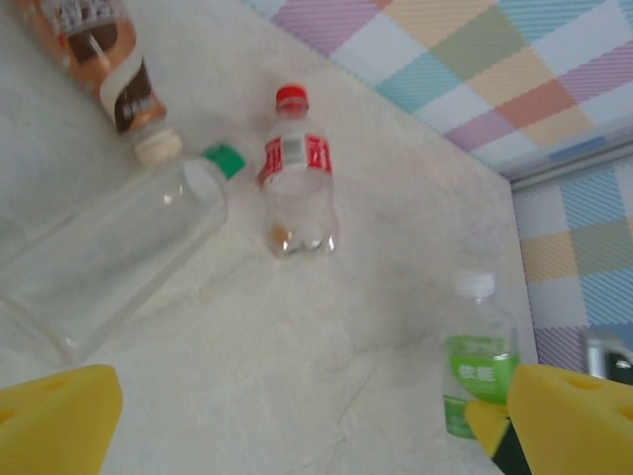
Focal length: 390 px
If you trim the photo inward from its left edge, which gets cut off first, the bottle at 295,175 or the white cap at 163,145?
the white cap
If a scanner read the photo column by column starting from the right, which would it reach first: the white cap at 163,145 or the bottle at 295,175?
the bottle
